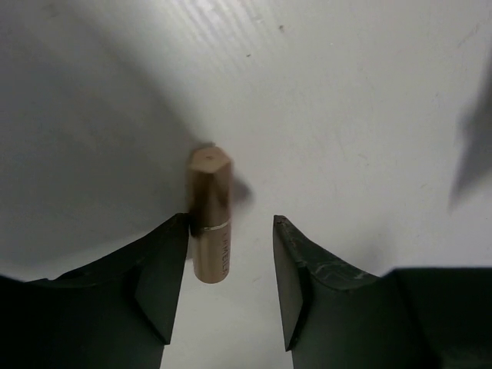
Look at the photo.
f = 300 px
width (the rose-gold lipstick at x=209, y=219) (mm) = 19
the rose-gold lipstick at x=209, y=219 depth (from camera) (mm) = 137
